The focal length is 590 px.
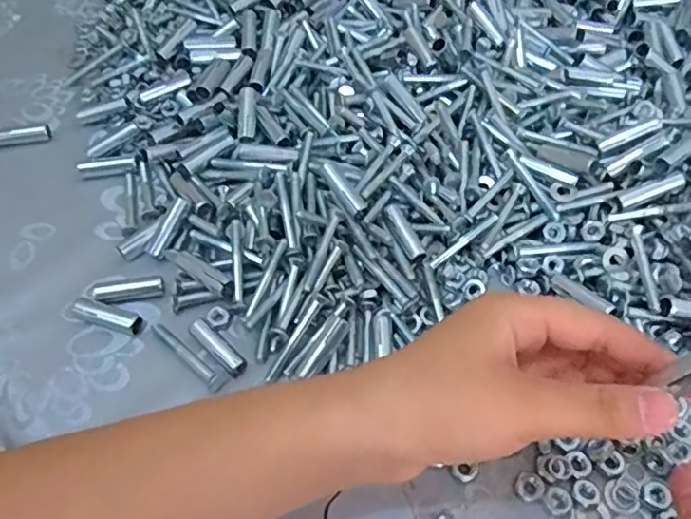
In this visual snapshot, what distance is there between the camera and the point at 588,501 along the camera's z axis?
28.9 centimetres

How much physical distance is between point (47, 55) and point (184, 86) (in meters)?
0.138

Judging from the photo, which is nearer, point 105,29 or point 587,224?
point 587,224

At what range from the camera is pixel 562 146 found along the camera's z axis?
394mm

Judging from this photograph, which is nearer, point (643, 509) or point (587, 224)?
point (643, 509)

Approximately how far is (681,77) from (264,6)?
0.328m

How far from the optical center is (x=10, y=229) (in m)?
0.383

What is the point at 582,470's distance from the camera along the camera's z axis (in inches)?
11.72

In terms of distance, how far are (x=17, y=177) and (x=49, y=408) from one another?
0.178m

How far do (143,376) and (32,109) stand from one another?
246 millimetres

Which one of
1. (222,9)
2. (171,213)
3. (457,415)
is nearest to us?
(457,415)

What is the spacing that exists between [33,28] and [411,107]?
1.141ft

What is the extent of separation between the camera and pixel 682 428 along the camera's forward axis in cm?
30.9

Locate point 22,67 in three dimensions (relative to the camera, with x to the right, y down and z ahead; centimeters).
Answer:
(-25.6, -15.2, 47.1)

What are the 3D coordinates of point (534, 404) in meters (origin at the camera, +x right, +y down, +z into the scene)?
(0.067, 0.051, 0.210)

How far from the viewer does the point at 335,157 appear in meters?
0.402

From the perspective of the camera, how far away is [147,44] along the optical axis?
472 mm

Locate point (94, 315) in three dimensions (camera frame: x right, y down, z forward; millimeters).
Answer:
(-146, 32, 345)

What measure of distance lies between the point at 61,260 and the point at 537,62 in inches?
14.63

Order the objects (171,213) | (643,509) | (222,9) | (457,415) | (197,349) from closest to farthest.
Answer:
(457,415) < (643,509) < (197,349) < (171,213) < (222,9)

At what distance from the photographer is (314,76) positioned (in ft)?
1.490

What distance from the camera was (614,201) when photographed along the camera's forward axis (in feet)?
1.203

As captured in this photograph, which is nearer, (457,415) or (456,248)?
(457,415)
